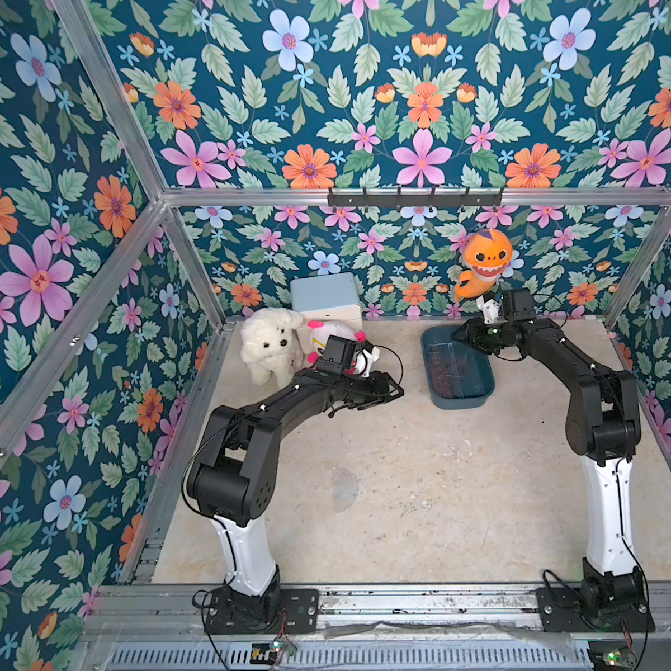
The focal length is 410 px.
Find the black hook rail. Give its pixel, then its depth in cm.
(433, 200), 93.9 cm
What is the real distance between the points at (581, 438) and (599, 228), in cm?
64.7
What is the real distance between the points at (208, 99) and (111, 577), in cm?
96.9
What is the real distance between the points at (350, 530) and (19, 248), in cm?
75.3
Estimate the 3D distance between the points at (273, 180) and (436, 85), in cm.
40.4
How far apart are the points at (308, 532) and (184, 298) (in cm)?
69.0
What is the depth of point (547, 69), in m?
0.77
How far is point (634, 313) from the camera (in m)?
1.15
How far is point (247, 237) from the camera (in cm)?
105.8
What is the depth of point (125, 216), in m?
0.86
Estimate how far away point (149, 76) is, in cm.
77.6
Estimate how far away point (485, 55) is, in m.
0.75
